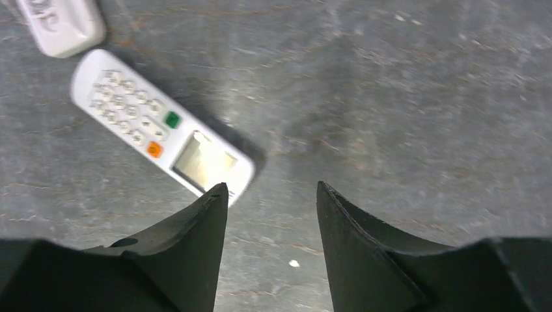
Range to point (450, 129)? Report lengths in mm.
188
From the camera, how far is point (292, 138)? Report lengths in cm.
20.6
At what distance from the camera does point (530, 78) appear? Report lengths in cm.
17.4
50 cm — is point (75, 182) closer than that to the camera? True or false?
true
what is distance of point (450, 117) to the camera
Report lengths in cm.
18.6
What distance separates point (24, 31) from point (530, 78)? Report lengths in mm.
361
